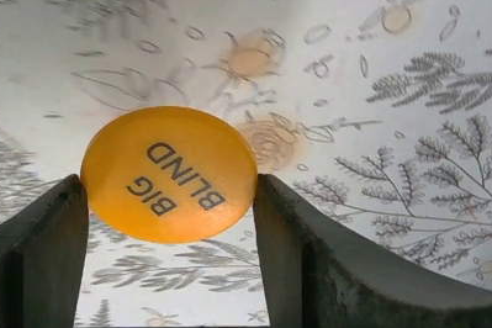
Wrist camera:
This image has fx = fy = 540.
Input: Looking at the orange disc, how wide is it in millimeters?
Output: 47 mm.
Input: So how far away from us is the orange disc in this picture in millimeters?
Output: 142 mm.
